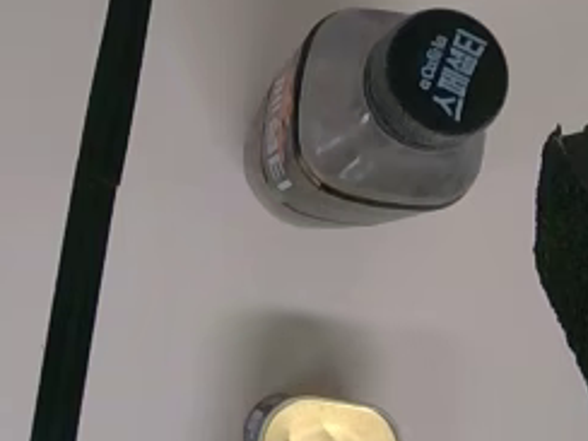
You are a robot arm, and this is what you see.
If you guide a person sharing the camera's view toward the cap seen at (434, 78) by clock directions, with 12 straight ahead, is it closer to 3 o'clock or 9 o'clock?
3 o'clock
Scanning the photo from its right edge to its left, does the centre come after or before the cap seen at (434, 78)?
after
